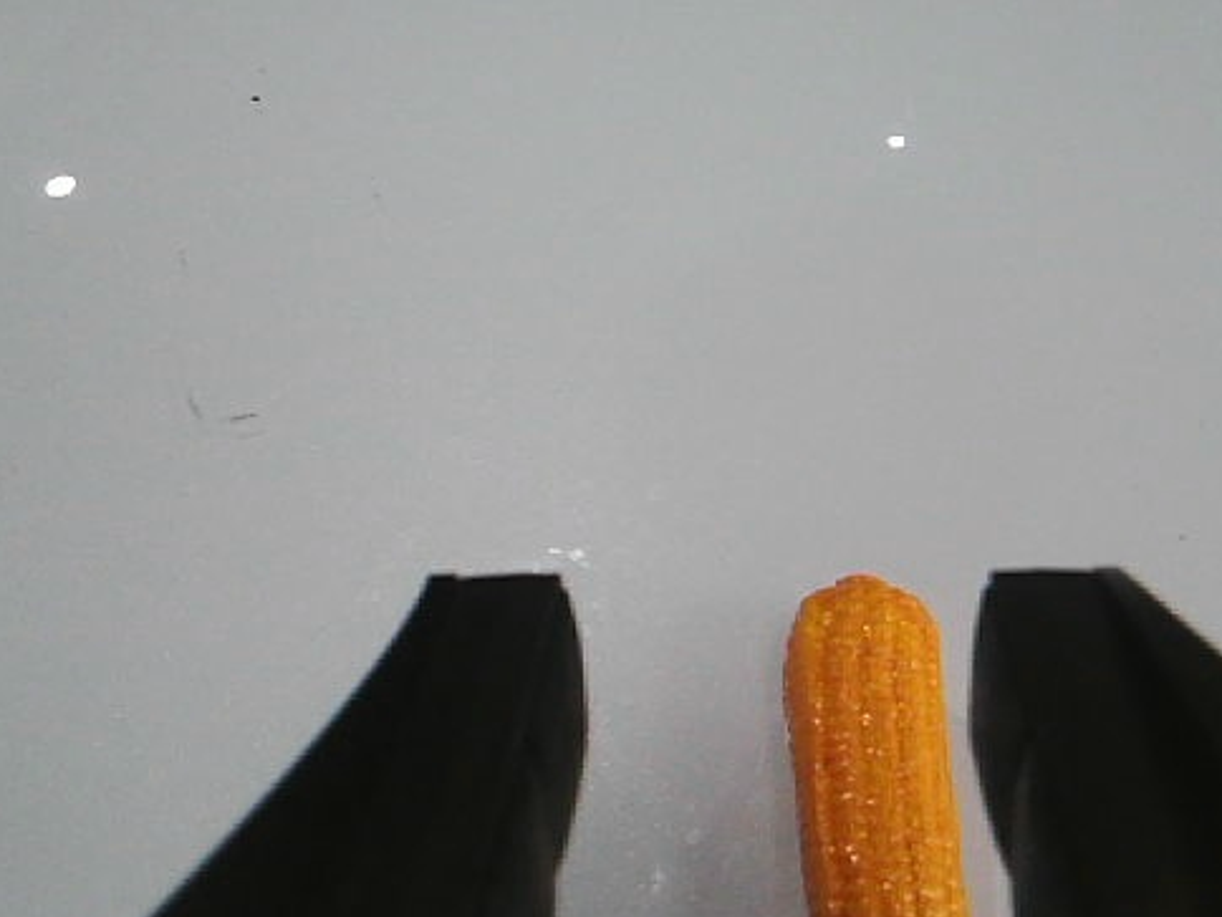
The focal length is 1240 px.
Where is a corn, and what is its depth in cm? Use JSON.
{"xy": [864, 693], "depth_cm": 34.2}
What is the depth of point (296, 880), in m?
0.076
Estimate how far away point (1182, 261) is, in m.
0.518
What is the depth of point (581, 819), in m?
0.365
